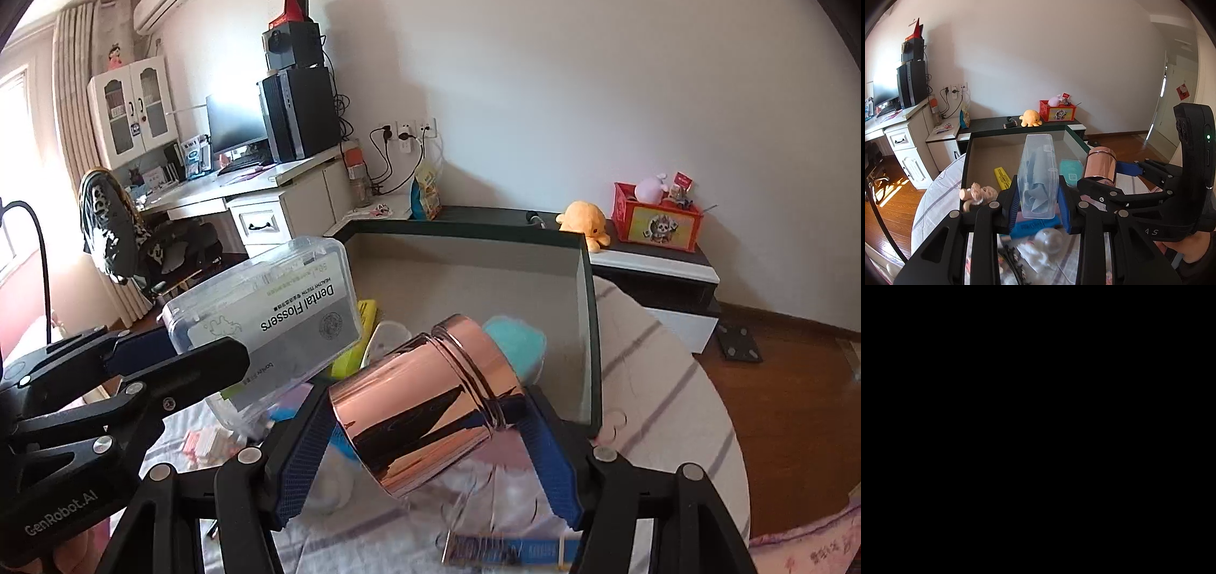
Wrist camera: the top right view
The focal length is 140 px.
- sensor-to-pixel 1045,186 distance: 0.102 m
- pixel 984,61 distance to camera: 0.990 m
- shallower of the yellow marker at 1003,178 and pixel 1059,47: The yellow marker at 1003,178
